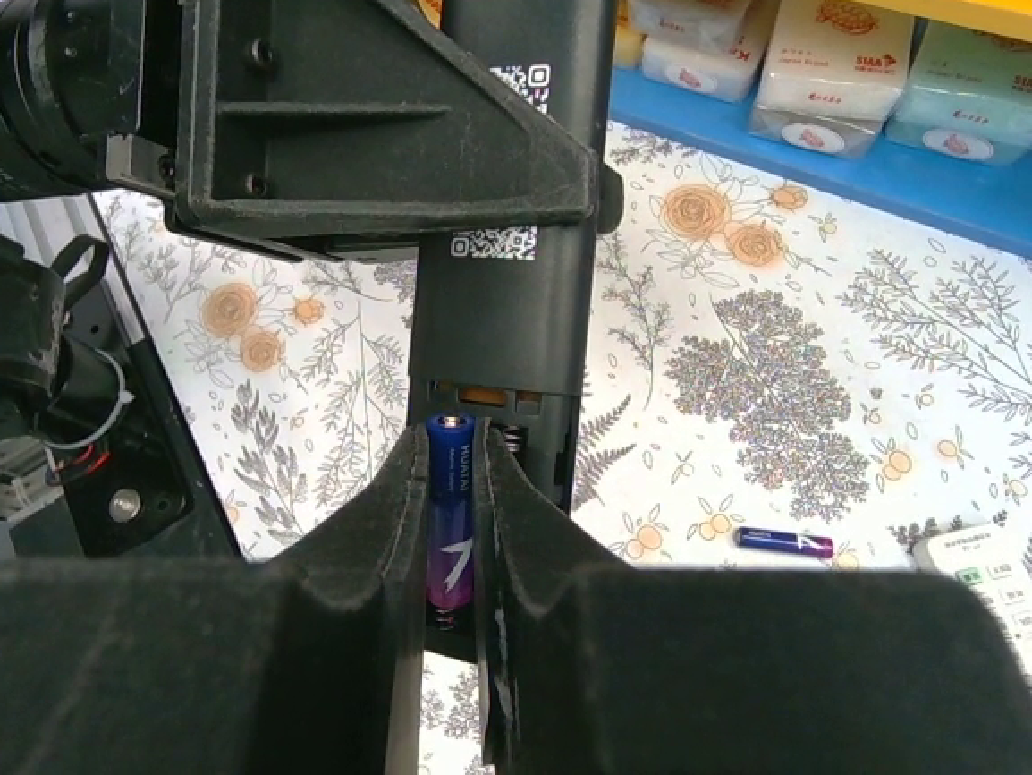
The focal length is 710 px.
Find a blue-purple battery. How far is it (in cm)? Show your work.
Pixel: (752, 537)
Endpoints: (735, 535), (832, 549)
Size in pixels = √((832 - 735)² + (549 - 535)²) = 98 px
Actual size ≈ 4.5 cm
Distance from the camera = focal length × actual size / size in pixels = 710 × 4.5 / 98 = 32.6 cm
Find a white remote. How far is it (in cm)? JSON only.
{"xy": [973, 555], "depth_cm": 31.6}
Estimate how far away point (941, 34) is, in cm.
36.3
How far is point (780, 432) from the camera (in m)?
0.370
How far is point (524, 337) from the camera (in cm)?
14.3
